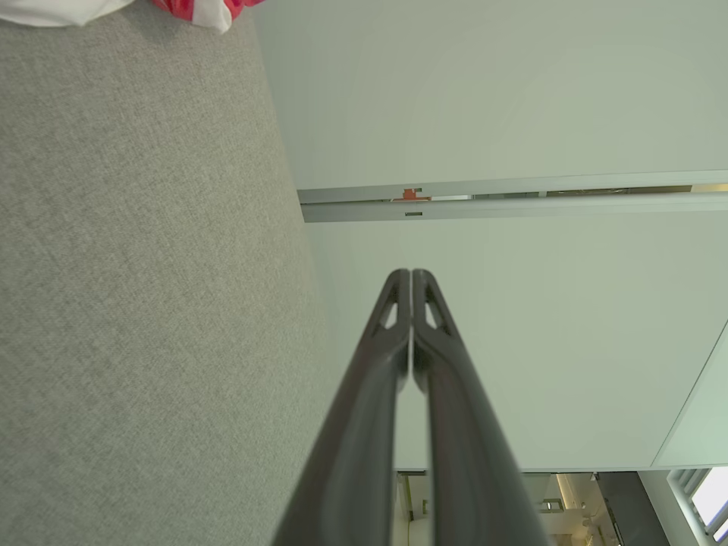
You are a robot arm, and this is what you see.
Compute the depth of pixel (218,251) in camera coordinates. Approximately 26.3 centimeters
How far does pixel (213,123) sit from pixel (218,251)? Approximately 8.9 centimeters
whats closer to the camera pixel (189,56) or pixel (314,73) Pixel (189,56)
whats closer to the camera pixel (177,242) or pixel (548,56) Pixel (177,242)
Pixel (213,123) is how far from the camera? Approximately 26.2 centimeters
